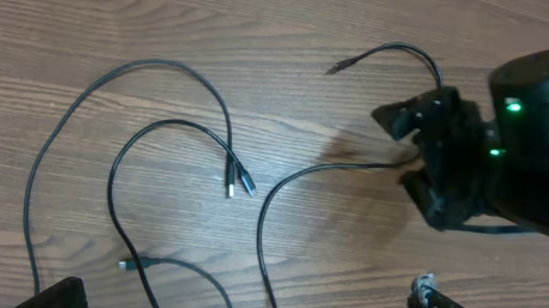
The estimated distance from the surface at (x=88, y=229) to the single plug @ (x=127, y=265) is 56 mm.
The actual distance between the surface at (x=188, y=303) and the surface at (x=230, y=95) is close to 237 mm.
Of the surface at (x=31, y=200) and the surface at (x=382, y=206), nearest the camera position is the surface at (x=31, y=200).
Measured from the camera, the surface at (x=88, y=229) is 393 mm away.
